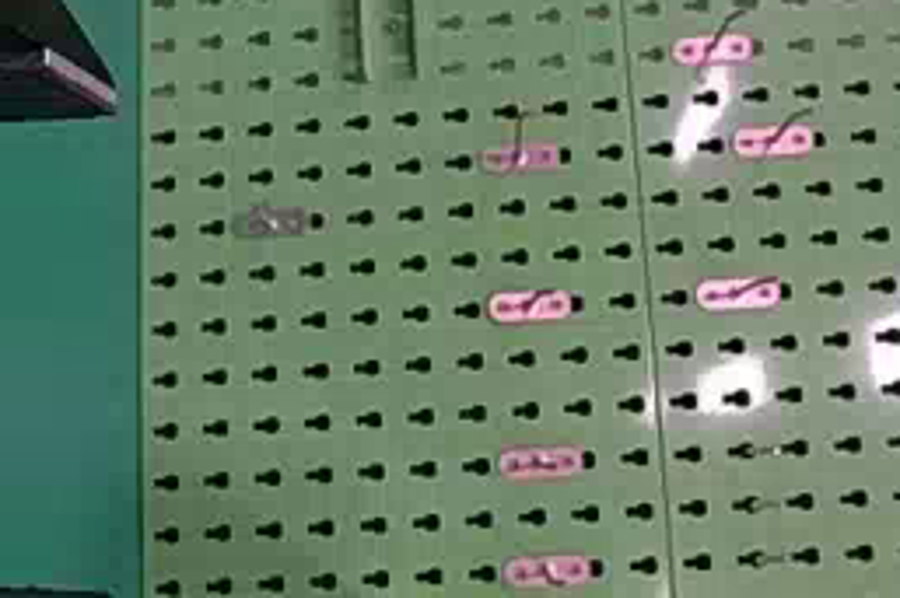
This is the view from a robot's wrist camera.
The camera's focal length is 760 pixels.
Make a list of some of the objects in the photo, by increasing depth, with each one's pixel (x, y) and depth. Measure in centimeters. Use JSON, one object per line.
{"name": "pink pegboard hook", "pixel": [523, 571], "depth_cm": 70.1}
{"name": "pink pegboard hook", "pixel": [516, 463], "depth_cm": 71.3}
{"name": "pink pegboard hook", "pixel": [751, 292], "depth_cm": 72.0}
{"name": "pink pegboard hook", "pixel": [509, 305], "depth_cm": 72.7}
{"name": "pink pegboard hook", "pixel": [772, 141], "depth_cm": 73.1}
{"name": "pink pegboard hook", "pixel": [516, 159], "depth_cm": 73.6}
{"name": "pink pegboard hook", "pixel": [716, 50], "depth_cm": 74.9}

